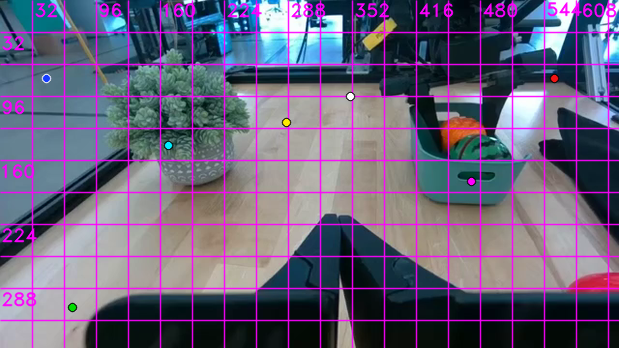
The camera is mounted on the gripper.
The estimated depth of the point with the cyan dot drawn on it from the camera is 324 mm.
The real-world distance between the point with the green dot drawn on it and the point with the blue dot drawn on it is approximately 5562 mm.
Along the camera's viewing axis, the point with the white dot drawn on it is 639 mm out.
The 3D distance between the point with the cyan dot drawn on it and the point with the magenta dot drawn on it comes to 312 mm.
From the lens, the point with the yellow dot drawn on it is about 548 mm away.
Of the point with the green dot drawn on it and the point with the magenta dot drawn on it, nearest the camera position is the point with the green dot drawn on it.
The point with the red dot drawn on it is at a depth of 646 mm.
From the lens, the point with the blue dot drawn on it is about 4319 mm away.
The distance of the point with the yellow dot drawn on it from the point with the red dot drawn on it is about 569 mm.
